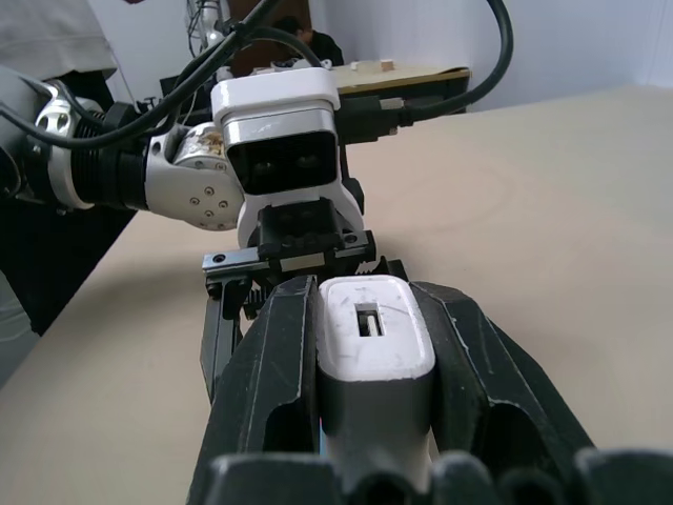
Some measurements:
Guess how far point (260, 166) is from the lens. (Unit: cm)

Point (260, 166) sits about 15.8 centimeters away.

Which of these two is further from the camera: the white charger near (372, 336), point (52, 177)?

Point (52, 177), it's more distant.

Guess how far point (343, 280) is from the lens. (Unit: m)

Point (343, 280) sits about 0.094 meters away.

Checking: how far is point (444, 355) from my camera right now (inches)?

Roughly 2.8 inches.

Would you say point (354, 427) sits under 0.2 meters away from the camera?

Yep.

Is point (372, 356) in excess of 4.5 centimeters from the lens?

Yep.

